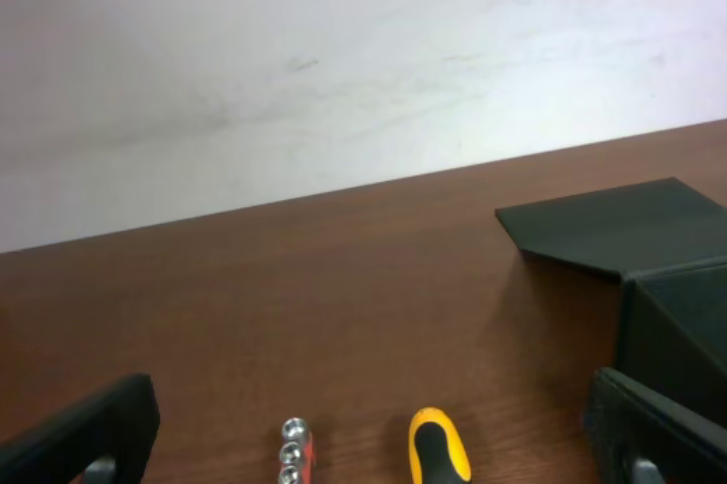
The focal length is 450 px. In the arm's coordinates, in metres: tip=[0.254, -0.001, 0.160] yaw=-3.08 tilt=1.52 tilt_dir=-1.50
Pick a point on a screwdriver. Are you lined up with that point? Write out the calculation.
Screwdriver: pixel (438, 458)
Going straight down, the gripper lands: below the picture
Offset right in the picture ≈ 0.011 m
Offset up in the picture ≈ 0.079 m
Picture right, in the arm's axes = (cos(yaw), sin(yaw)) = (cos(-3.08), sin(-3.08)) = (-0.998, -0.062)
Picture up, in the arm's axes = (-sin(yaw), cos(yaw)) = (0.062, -0.998)
Move = offset right × picture right + offset up × picture up = 0.011 × (-0.998, -0.062) + 0.079 × (0.062, -0.998) = (-0.006, -0.080) m
New position = tip + move = (0.254, -0.001) + (-0.006, -0.080) = (0.248, -0.081) m
Distance to move = √((-0.006)² + (-0.080)²) = 0.080 m
Lined up (within 0.02 m)? 0.080 ≥ 0.02, so no
